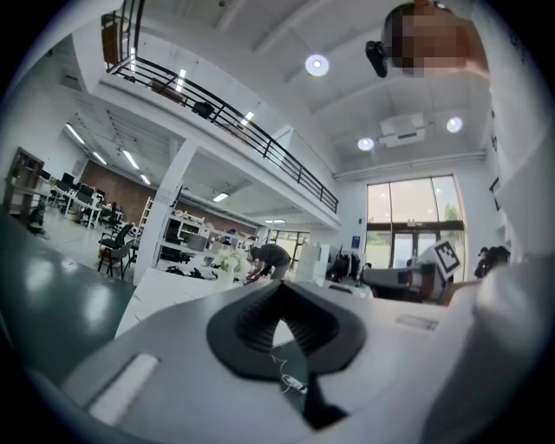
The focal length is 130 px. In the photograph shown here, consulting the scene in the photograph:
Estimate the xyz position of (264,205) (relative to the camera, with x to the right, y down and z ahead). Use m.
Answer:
(-0.563, -0.513, 4.849)

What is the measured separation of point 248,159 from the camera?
2.36 m

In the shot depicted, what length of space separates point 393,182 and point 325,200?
294.1 centimetres

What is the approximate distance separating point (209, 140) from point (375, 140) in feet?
16.15

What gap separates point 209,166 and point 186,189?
106.9cm

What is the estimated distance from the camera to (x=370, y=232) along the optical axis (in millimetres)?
4295

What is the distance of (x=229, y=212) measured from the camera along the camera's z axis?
91.65 inches

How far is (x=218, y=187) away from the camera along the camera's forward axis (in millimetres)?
3883

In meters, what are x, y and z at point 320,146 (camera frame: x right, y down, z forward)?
(1.591, -2.769, 4.544)

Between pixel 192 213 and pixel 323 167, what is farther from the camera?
pixel 192 213

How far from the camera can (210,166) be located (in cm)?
277.9

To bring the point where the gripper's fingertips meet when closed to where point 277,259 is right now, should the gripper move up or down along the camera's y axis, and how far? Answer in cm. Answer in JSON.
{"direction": "down", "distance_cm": 66.0}

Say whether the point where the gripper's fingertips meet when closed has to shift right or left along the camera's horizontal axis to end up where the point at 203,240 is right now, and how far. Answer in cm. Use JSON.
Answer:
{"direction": "left", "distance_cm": 127.6}

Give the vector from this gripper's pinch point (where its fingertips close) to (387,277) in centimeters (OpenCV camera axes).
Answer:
(16.1, 3.8, 4.9)

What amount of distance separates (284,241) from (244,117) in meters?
5.72

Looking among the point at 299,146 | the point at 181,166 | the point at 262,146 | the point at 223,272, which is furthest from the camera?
the point at 299,146

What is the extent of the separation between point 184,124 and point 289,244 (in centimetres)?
611.5

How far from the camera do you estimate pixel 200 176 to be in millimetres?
3346

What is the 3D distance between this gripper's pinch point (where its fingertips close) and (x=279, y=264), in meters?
2.23

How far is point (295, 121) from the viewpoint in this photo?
366.1 cm

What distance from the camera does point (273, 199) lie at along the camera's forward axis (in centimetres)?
419.8

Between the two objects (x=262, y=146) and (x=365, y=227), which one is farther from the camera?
(x=365, y=227)

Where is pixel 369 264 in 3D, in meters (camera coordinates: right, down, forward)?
(3.020, 1.543, 3.709)

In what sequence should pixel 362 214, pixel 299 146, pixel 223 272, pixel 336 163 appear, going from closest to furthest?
pixel 223 272, pixel 299 146, pixel 362 214, pixel 336 163

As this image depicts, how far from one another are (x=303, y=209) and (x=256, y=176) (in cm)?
168.1

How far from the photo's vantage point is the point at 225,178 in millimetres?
3229

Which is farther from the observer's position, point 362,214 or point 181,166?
point 362,214
